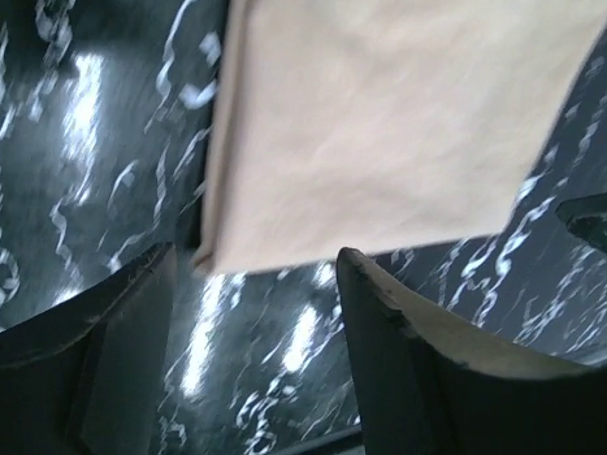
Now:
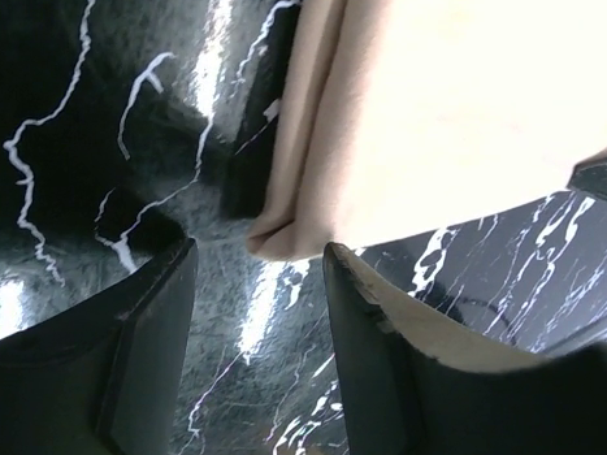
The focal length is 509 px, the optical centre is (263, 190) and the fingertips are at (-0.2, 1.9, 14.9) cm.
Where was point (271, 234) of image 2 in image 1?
[202, 260]
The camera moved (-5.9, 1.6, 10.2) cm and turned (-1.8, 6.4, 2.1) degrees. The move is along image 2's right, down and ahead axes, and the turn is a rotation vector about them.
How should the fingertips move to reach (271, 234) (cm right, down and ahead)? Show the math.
Match in image 1: (202, 260)
Lens distortion: small
Without the rotation = (202, 260) rotated by (1.8, -6.4, -2.1) degrees = (146, 248)
Disparity in x = 146 − 271 = -125 px
Pixels from centre = 146 − 263 = -117 px
Depth = (focal length × move right − pixels from centre × move ahead) ÷ disparity = (509 × (-5.9) − (-117) × 10.2) ÷ (-125) = (-3003.1 − (-1193.4)) ÷ (-125) = -1809.7 ÷ (-125) = 14.5 cm
Right of the camera = (x − centre x) × depth ÷ focal length = (271 − 263) × 14.5 ÷ 509 = 0.2 cm
Down from the camera = (y − centre y) × depth ÷ focal length = (234 − 190) × 14.5 ÷ 509 = 1.3 cm
Offset = (right, down, depth) − fingertips = (0.2, 1.3, 14.5) − (-0.2, 1.9, 14.9) = (0.4, -0.6, -0.4) cm
Between the fingers? yes
